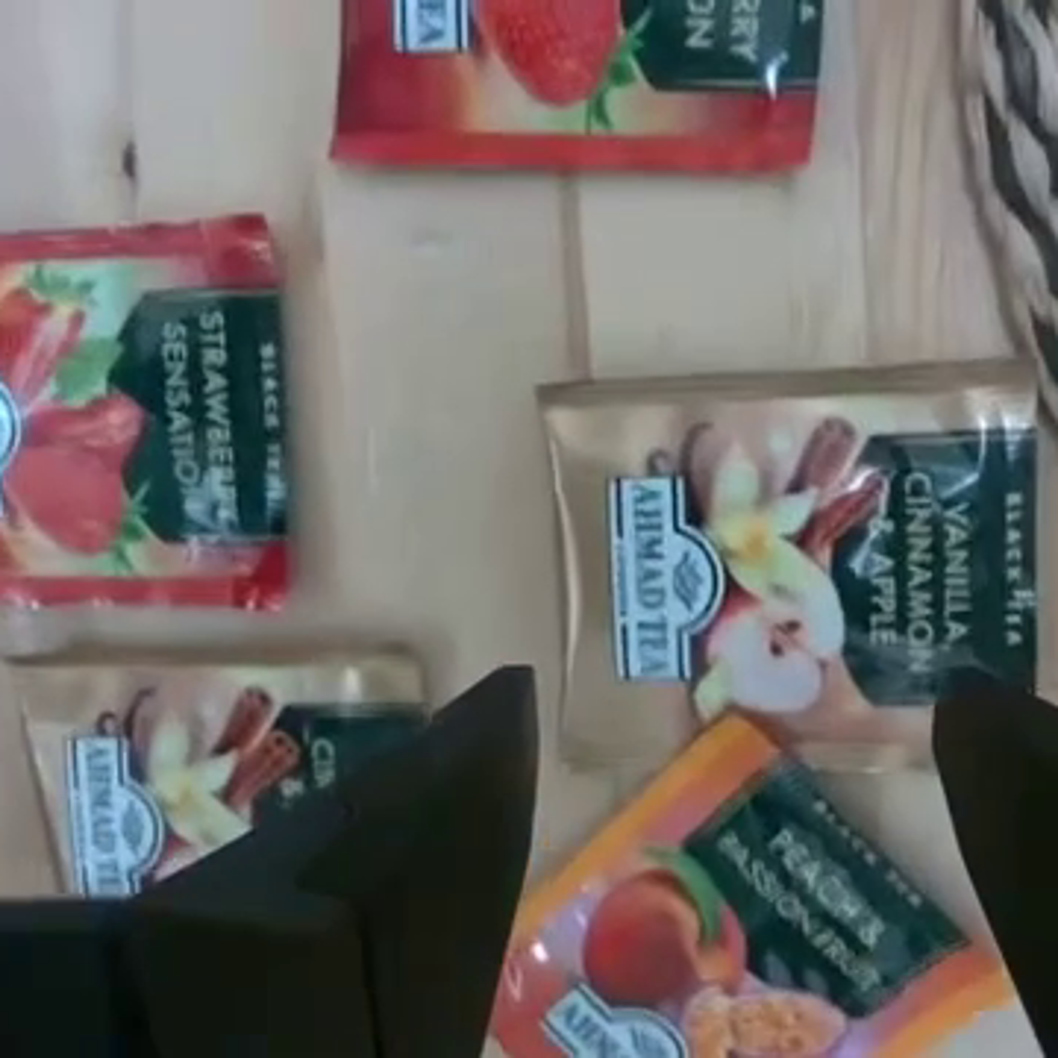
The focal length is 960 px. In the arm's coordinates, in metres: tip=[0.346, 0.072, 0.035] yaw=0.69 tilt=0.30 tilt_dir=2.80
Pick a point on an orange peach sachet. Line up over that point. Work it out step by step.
Orange peach sachet: pixel (715, 918)
Where the gripper would land: (755, 619)
Offset right in the image ~ -0.006 m
Offset up in the image ~ -0.051 m
Image right, in the arm's axes = (cos(yaw), sin(yaw)) = (cos(0.69), sin(0.69)) = (0.771, 0.637)
Image up, in the arm's axes = (-sin(yaw), cos(yaw)) = (-0.637, 0.771)
Move = offset right * image right + offset up * image up = -0.006 * (0.771, 0.637) + (-0.051) * (-0.637, 0.771) = (0.028, -0.043) m
New position = tip + move = (0.346, 0.072) + (0.028, -0.043) = (0.374, 0.029) m
Length of the move = sqrt(0.028**2 + (-0.043)**2) = 0.051 m
Lined up to begin with (within 0.02 m)? 0.051 >= 0.02, so no
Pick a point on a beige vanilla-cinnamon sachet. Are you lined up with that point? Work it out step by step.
Beige vanilla-cinnamon sachet: pixel (792, 559)
Where the gripper would land: (755, 619)
Offset right in the image ~ 0.006 m
Offset up in the image ~ 0.011 m
Image right, in the arm's axes = (cos(yaw), sin(yaw)) = (cos(0.69), sin(0.69)) = (0.771, 0.637)
Image up, in the arm's axes = (-sin(yaw), cos(yaw)) = (-0.637, 0.771)
Move = offset right * image right + offset up * image up = 0.006 * (0.771, 0.637) + 0.011 * (-0.637, 0.771) = (-0.002, 0.012) m
New position = tip + move = (0.346, 0.072) + (-0.002, 0.012) = (0.344, 0.084) m
Length of the move = sqrt((-0.002)**2 + 0.012**2) = 0.012 m
Lined up (within 0.02 m)? 0.012 < 0.02, so yes
